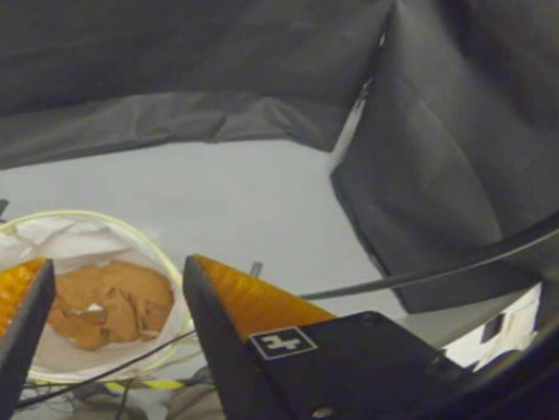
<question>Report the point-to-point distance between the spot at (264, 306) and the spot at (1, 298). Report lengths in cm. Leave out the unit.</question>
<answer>9.4</answer>
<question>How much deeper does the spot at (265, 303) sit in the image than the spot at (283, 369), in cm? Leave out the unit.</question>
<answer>4.2</answer>
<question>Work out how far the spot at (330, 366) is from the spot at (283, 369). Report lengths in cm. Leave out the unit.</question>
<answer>1.3</answer>
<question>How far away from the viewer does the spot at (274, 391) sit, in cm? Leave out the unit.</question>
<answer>7.8</answer>
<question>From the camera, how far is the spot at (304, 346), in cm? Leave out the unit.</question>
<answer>9.3</answer>
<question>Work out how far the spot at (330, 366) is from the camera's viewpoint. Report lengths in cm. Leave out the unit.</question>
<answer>8.5</answer>
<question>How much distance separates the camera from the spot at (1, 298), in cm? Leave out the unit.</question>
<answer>9.6</answer>
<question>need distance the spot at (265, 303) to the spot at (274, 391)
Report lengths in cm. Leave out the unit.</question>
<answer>4.9</answer>
